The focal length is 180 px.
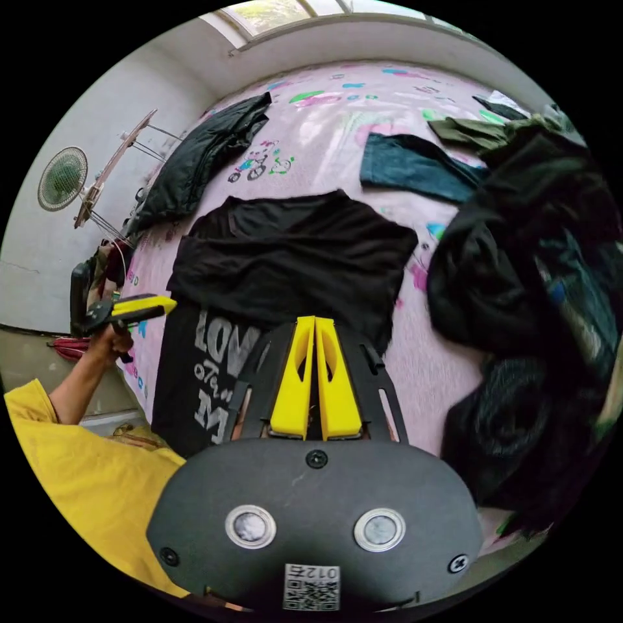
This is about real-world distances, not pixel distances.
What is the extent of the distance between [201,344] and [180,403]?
23.0 centimetres

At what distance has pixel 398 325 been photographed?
28.0cm

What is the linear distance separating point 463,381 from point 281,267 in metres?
0.387

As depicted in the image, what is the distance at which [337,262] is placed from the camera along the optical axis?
31.3 cm

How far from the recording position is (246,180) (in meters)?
0.457

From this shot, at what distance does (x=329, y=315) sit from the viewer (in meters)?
0.295

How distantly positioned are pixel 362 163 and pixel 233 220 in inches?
14.10

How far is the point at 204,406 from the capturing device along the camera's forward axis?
1.286 ft

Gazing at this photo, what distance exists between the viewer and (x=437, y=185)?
0.879 ft

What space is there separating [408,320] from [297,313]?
0.189m

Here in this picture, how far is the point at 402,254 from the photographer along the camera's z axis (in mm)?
280

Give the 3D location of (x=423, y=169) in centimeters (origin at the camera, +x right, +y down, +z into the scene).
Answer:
(25.2, -33.0, 27.7)

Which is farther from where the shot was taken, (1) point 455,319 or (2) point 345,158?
(2) point 345,158

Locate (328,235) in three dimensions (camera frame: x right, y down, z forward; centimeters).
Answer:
(3.4, -15.8, 33.1)

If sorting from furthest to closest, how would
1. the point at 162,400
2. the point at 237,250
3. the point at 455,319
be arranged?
the point at 162,400 > the point at 237,250 > the point at 455,319

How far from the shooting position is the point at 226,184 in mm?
487

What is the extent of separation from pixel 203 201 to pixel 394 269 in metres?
0.678

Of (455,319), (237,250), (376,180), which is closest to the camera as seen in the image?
(455,319)

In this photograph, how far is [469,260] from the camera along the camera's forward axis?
19.9 cm

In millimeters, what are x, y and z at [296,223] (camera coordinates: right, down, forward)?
(-28, -195, 351)

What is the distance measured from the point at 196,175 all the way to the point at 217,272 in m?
0.430

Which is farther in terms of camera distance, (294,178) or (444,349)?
(294,178)

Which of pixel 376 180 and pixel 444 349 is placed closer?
pixel 444 349
